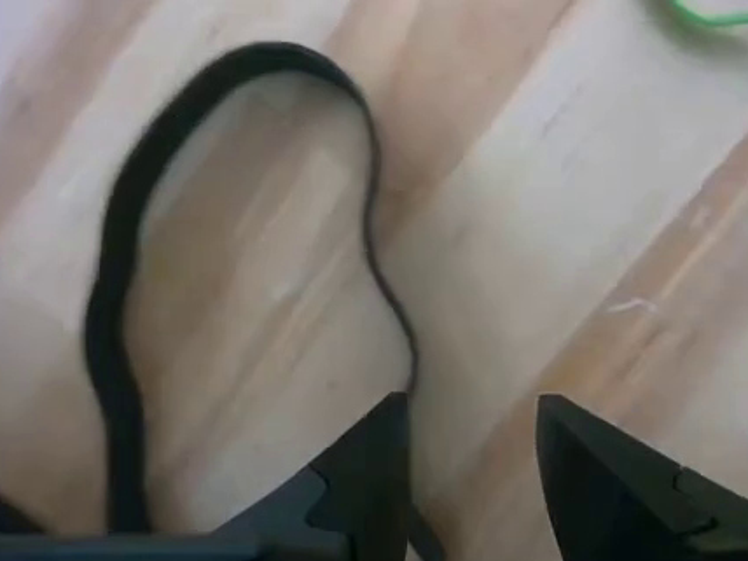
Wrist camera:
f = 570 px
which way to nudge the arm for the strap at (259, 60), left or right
left

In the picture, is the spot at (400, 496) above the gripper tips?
no

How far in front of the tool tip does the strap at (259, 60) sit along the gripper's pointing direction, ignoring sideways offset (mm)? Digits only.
30

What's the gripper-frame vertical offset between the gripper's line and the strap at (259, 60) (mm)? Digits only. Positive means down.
-66

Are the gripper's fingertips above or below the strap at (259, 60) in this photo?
below

